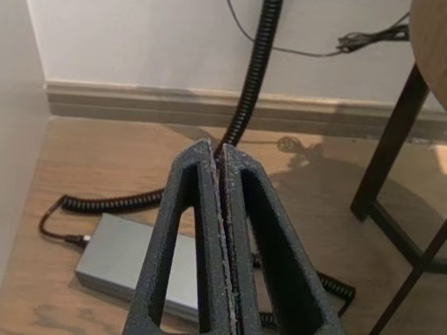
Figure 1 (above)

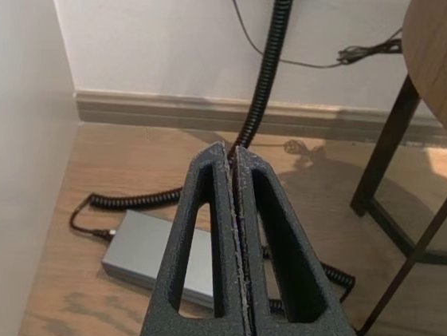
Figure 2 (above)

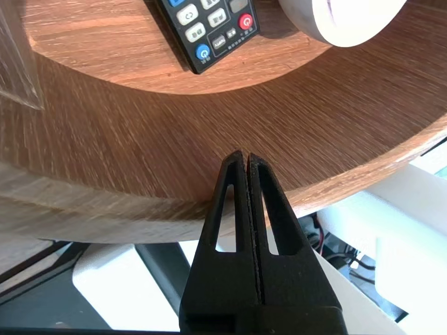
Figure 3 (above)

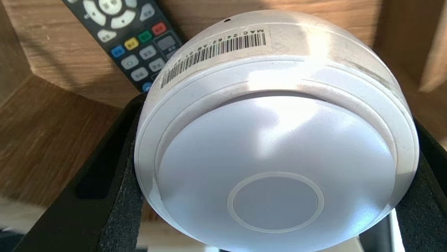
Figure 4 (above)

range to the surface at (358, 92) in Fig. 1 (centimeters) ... 93.9
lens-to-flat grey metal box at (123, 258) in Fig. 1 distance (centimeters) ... 77.1
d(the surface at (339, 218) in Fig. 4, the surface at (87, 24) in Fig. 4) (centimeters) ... 18.5
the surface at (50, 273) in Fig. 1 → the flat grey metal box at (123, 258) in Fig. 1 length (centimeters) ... 12.3
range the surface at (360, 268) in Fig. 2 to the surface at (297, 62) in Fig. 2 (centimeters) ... 34.8
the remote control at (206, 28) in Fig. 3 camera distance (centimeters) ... 16.6
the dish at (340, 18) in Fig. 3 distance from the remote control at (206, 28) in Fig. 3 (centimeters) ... 7.0
